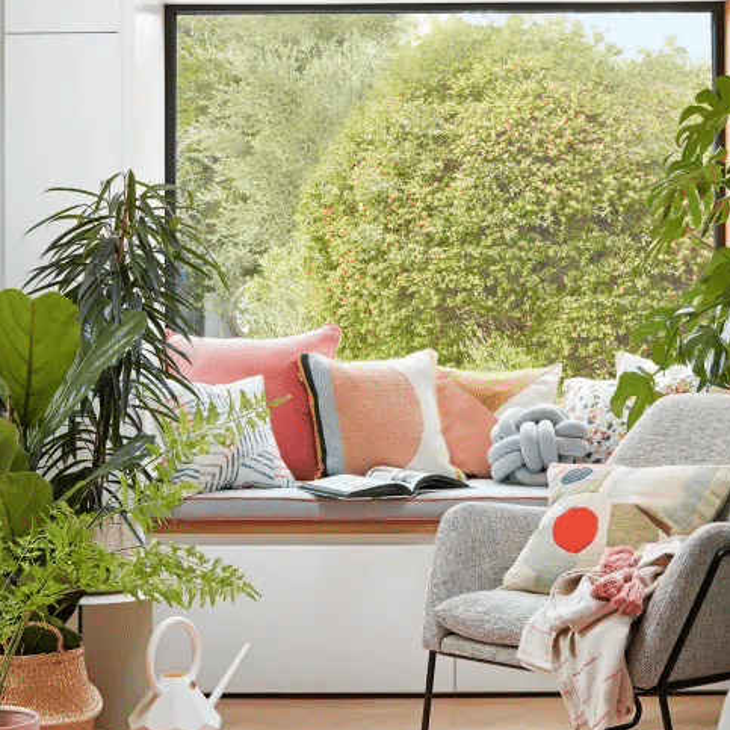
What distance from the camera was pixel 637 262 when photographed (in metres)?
4.93

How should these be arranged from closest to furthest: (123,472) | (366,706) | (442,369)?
(123,472) → (366,706) → (442,369)

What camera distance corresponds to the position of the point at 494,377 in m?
4.67

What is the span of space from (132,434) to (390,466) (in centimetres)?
81

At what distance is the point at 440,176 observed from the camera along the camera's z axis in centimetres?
502

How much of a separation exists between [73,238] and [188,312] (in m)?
1.08

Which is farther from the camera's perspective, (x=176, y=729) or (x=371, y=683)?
(x=371, y=683)

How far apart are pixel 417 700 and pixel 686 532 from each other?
1.13 meters

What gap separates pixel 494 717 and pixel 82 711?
3.79 ft

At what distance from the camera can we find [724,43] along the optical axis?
15.5 feet

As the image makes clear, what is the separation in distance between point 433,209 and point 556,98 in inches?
23.7

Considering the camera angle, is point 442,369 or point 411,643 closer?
point 411,643

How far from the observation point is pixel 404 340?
197 inches

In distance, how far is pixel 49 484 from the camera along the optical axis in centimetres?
308

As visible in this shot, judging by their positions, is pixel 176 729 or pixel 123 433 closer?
pixel 176 729

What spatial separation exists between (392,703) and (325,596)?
361 mm

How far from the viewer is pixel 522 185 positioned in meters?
5.00

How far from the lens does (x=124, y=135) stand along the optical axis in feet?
13.9

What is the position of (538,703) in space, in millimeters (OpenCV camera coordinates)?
(499, 972, 3913)

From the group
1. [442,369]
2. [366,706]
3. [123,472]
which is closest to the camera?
[123,472]

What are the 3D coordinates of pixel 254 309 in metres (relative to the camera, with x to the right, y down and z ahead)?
(-0.39, -0.20, 4.94)

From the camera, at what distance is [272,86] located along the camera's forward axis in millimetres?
4971

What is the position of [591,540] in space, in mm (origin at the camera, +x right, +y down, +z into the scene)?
(530, 410, 3194)
